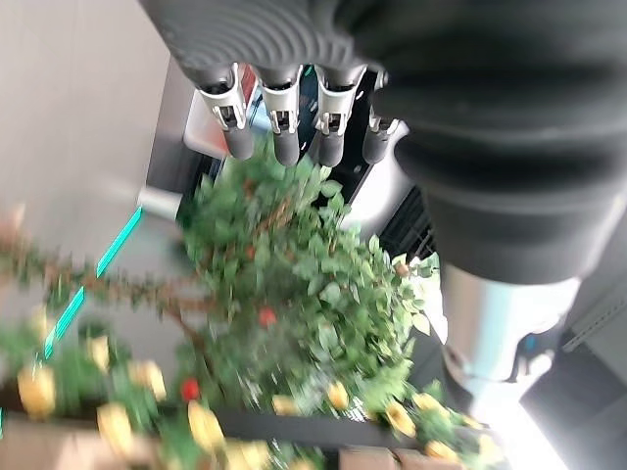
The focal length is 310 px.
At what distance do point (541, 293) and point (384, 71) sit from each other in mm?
56

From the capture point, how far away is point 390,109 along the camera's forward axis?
61 millimetres

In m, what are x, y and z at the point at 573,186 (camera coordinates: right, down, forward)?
(0.041, -0.011, 0.049)

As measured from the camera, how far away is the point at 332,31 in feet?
0.202

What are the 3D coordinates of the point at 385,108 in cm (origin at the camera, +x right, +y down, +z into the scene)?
(1.3, -2.9, 6.2)

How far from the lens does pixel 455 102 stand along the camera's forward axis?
1.98 inches

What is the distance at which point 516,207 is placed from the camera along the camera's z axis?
2.08 inches

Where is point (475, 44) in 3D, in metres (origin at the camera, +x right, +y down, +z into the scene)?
(0.023, -0.030, 0.045)

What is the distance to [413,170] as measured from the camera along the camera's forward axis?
0.212 ft

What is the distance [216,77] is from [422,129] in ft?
0.273

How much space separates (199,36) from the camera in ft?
0.229

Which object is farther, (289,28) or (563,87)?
(289,28)

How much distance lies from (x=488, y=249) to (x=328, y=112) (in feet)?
0.391

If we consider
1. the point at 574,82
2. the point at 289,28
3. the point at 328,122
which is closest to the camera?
the point at 574,82

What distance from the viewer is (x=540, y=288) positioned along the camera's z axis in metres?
0.065

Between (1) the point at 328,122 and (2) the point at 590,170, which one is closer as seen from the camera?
(2) the point at 590,170

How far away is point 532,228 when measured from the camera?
5.6cm

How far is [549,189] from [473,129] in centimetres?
1.6

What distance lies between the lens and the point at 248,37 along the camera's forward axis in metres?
0.067

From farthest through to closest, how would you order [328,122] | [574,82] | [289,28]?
[328,122] > [289,28] > [574,82]

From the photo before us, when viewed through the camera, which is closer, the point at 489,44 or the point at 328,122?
the point at 489,44
